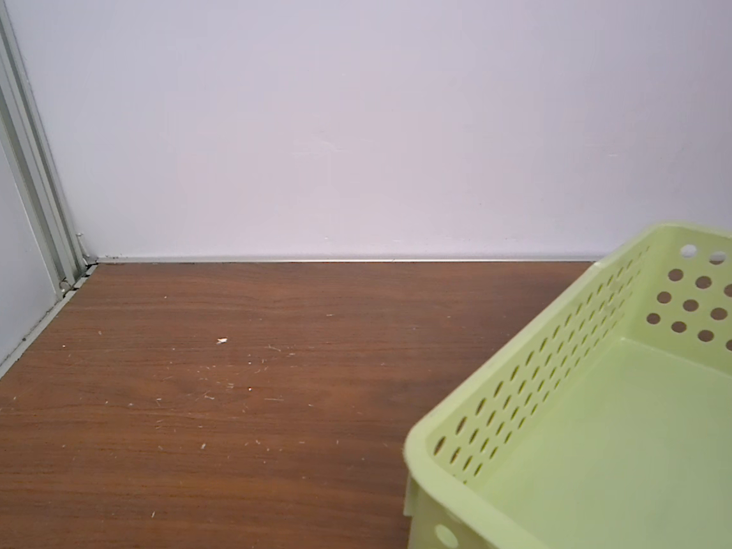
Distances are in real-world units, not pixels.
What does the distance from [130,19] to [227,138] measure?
12.4 centimetres

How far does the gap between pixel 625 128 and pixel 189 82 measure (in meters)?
0.416

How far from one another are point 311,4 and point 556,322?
32.4 centimetres

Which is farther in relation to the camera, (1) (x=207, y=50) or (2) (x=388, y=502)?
(1) (x=207, y=50)

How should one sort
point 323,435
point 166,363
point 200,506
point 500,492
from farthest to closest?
1. point 166,363
2. point 323,435
3. point 500,492
4. point 200,506

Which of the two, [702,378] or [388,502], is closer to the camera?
[388,502]

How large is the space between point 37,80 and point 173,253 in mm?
201

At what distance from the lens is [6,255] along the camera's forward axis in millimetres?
353

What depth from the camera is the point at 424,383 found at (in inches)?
12.25

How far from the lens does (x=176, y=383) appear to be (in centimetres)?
28.8

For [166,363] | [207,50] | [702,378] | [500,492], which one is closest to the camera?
[500,492]

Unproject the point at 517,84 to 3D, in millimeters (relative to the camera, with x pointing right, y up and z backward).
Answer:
(130, 157, -456)

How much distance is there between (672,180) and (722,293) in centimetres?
21.7

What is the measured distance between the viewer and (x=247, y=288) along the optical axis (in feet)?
1.351

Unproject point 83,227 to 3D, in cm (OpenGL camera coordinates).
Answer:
(-32.4, 5.2, -45.1)

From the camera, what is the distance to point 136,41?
39.2 centimetres

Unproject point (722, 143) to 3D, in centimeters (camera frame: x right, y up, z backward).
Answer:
(32.6, 10.9, -50.5)

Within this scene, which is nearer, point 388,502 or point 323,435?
point 388,502

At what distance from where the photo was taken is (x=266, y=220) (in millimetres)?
476

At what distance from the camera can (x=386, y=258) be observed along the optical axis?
510 mm

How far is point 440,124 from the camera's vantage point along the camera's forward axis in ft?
1.513

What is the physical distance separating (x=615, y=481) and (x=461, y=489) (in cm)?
15.0

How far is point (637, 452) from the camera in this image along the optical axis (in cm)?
26.8
